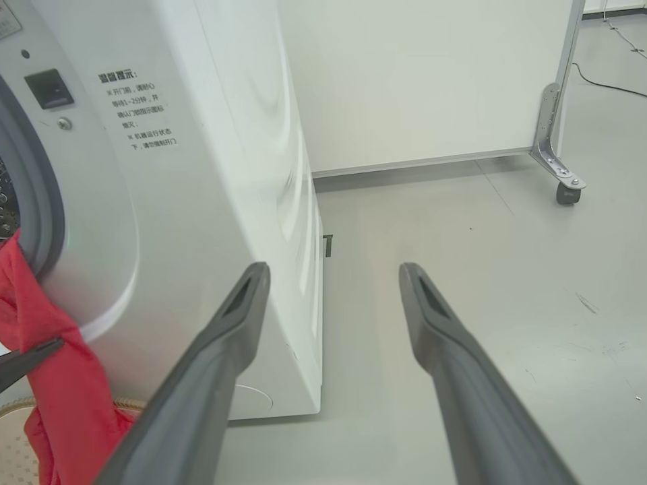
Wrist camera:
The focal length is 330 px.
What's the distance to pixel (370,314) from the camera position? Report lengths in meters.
0.516 m

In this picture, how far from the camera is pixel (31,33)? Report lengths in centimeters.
16.0 cm

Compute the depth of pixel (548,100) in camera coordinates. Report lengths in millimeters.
695 mm

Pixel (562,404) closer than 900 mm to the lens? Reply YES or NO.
YES

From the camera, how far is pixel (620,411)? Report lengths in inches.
13.4 in

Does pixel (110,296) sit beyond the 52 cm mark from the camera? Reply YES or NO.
NO

